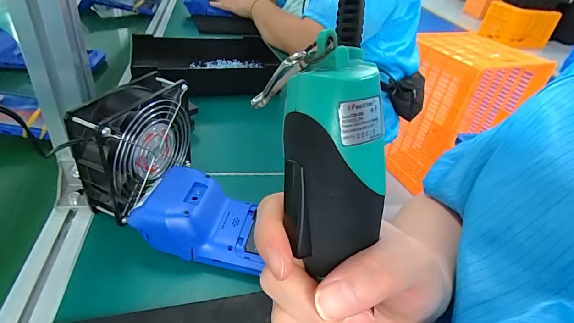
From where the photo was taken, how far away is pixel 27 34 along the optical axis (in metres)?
0.288

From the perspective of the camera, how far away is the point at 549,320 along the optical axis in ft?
0.509

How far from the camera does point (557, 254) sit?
0.176 meters

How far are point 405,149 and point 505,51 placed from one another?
0.542m

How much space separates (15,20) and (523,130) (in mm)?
394

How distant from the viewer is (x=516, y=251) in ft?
0.634

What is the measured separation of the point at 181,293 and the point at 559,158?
290 millimetres

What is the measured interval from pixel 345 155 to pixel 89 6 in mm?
969

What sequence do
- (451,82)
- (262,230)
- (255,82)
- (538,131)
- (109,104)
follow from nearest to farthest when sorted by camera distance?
(262,230)
(538,131)
(109,104)
(255,82)
(451,82)

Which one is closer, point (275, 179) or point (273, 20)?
point (275, 179)

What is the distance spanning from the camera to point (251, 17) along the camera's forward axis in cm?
88.5

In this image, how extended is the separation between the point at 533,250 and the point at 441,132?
1.316 meters

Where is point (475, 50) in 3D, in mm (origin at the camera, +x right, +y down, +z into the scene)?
(732, -430, 1356)

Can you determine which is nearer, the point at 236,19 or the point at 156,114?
the point at 156,114

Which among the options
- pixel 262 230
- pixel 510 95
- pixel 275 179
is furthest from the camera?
pixel 510 95

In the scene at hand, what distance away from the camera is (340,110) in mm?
130

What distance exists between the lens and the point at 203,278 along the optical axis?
0.315 metres

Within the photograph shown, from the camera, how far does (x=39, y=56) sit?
0.988 ft

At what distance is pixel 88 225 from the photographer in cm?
34.5

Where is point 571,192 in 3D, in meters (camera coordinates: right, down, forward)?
(0.145, 0.016, 0.179)

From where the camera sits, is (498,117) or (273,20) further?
(498,117)

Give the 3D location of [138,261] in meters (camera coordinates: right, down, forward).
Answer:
(-0.140, 0.094, 0.323)

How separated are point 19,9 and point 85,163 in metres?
0.134
